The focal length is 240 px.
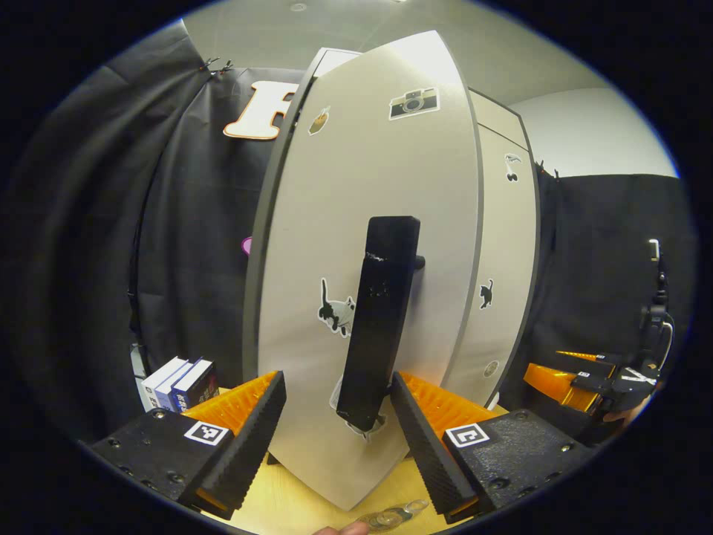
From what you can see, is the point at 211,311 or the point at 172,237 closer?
the point at 172,237

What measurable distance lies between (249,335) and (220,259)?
0.406 metres

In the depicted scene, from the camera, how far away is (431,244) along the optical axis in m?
0.139

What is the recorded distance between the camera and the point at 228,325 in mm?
603

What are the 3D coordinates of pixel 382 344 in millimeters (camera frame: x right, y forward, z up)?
(15, 129, -50)

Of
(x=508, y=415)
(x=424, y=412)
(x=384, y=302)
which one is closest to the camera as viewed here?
(x=508, y=415)

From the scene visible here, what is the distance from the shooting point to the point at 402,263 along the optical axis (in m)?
0.124

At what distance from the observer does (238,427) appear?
0.070 metres

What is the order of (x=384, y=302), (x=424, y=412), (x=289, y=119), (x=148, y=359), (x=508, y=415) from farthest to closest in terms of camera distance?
1. (x=148, y=359)
2. (x=289, y=119)
3. (x=384, y=302)
4. (x=424, y=412)
5. (x=508, y=415)

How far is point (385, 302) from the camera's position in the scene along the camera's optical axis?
129 millimetres

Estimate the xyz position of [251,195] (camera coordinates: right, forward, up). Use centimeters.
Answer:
(-28.6, 58.1, 22.6)

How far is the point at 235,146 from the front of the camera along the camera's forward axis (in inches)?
21.23

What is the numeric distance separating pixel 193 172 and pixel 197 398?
25.91 inches

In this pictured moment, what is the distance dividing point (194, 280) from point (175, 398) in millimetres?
389

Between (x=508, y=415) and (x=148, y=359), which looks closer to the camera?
(x=508, y=415)

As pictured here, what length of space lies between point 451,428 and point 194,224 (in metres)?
0.706

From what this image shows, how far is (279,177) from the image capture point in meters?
0.274

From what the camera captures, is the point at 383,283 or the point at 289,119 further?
the point at 289,119

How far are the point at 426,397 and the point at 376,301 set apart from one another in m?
0.069

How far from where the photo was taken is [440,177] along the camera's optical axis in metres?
0.136

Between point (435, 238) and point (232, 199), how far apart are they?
2.007ft

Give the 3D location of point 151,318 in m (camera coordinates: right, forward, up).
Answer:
(-0.570, 0.463, -0.160)

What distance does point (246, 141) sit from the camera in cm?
54.5
